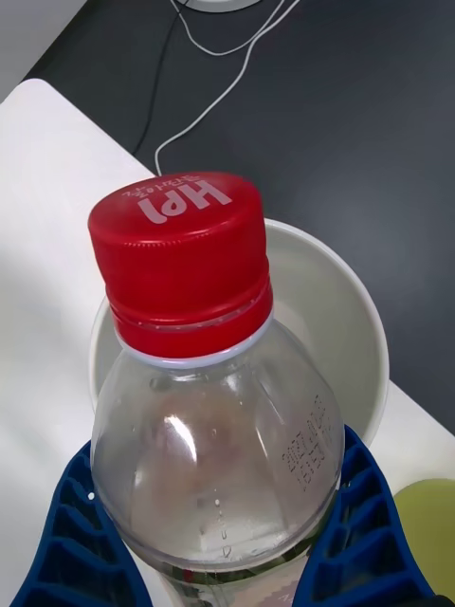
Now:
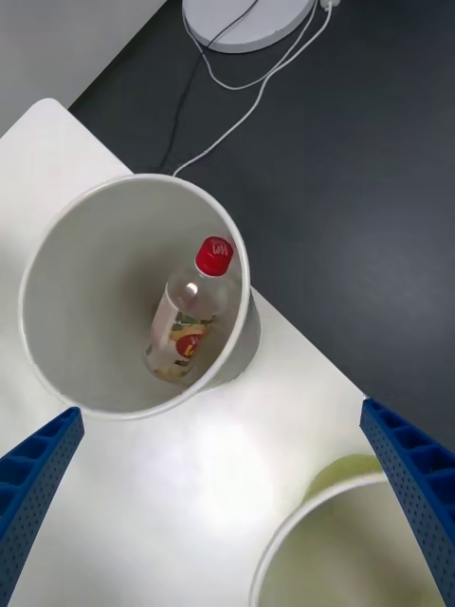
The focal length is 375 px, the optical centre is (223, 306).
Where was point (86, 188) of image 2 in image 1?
[97, 190]
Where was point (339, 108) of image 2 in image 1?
[332, 79]
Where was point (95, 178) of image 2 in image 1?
[106, 178]
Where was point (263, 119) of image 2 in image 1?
[250, 90]
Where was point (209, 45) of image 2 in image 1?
[187, 2]
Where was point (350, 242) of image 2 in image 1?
[347, 223]
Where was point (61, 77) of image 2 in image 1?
[16, 35]
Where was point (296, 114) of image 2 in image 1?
[286, 84]
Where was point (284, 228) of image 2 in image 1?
[279, 209]
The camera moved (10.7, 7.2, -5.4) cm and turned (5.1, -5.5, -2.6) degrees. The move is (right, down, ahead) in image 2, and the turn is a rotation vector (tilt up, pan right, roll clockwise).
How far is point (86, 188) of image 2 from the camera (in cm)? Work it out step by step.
In image 1: (97, 190)
Lens distortion: small
Without the rotation = (97, 190) rotated by (-5.1, 5.5, 2.6) degrees = (143, 224)
Parallax in x = 143 − 86 = 57 px
Pixels from centre = 143 − 223 = -80 px
Depth = (focal length × move right − pixels from centre × move ahead) / parallax = (375 × 10.7 − (-80) × (-5.4)) / 57 = (4012.5 − 432) / 57 = 3580.5 / 57 = 62.8 cm
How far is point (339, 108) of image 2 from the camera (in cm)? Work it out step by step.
In image 1: (332, 79)
Lens distortion: small
Without the rotation = (332, 79) rotated by (-5.1, 5.5, 2.6) degrees = (375, 122)
Parallax in x = 375 − 339 = 36 px
Pixels from centre = 375 − 223 = 152 px
Depth = (focal length × move right − pixels from centre × move ahead) / parallax = (375 × 10.7 − 152 × (-5.4)) / 36 = (4012.5 − (-820.8)) / 36 = 4833.3 / 36 = 134.3 cm
